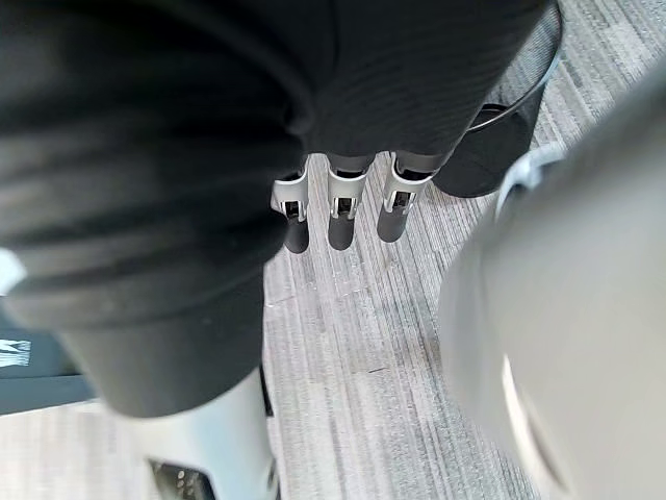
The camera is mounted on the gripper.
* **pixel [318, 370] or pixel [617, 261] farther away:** Pixel [318, 370]
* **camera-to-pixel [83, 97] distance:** 38 mm
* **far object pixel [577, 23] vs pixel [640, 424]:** Pixel [577, 23]
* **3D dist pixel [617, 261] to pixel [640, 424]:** 49 mm
